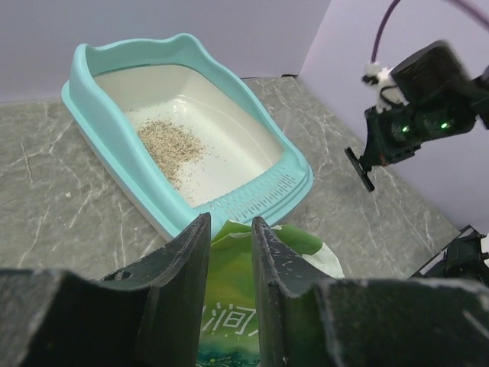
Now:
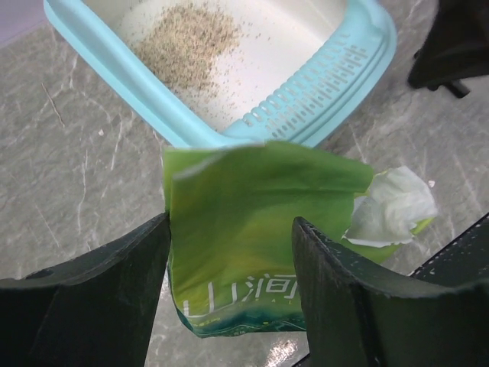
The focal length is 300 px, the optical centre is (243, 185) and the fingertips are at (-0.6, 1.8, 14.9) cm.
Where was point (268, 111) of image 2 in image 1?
[227, 202]
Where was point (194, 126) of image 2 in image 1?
[174, 202]
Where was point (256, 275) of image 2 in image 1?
[224, 303]
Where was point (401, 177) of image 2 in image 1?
[322, 251]
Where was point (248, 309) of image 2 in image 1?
[202, 343]
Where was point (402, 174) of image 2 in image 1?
[323, 250]
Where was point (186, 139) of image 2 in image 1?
[163, 210]
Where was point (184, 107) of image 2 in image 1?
[169, 186]
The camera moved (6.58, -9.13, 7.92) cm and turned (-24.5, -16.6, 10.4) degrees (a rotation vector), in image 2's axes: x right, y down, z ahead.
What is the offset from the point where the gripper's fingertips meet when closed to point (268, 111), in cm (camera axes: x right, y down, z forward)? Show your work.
In image 1: (227, 202)
Lens distortion: small
Corrected for the turn = (227, 202) rotated by (24.5, 16.6, -10.4) degrees = (309, 61)
Disparity in y = 61 - 111 = -50 px
Pixels from centre = 61 - 185 = -124 px
Depth = (focal length * move down - pixels from centre * move ahead) / disparity = (300 * (-9.13) - (-124) * 7.92) / (-50) = (-2739 - (-982.08)) / (-50) = -1756.92 / (-50) = 35.1 cm
Right of the camera = (x - centre x) * depth / focal length = (268 - 243) * 35.1 / 300 = 2.9 cm
Down from the camera = (y - centre y) * depth / focal length = (111 - 185) * 35.1 / 300 = -8.7 cm
From the fingertips = (right, down, depth) - fingertips = (2.9, -8.7, 35.1) - (-0.6, 1.8, 14.9) = (3.5, -10.5, 20.2) cm
Between the fingers? no
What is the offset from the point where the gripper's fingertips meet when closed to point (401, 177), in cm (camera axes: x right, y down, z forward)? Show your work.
In image 1: (322, 251)
Lens distortion: small
Corrected for the turn = (322, 251) rotated by (24.5, 16.6, -10.4) degrees = (428, 94)
Disparity in y = 94 - 177 = -83 px
Pixels from centre = 94 - 185 = -91 px
Depth = (focal length * move down - pixels from centre * move ahead) / disparity = (300 * (-9.13) - (-91) * 7.92) / (-83) = (-2739 - (-720.72)) / (-83) = -2018.28 / (-83) = 24.3 cm
Right of the camera = (x - centre x) * depth / focal length = (401 - 243) * 24.3 / 300 = 12.8 cm
Down from the camera = (y - centre y) * depth / focal length = (177 - 185) * 24.3 / 300 = -0.6 cm
From the fingertips = (right, down, depth) - fingertips = (12.8, -0.6, 24.3) - (-0.6, 1.8, 14.9) = (13.4, -2.4, 9.4) cm
Between the fingers? no
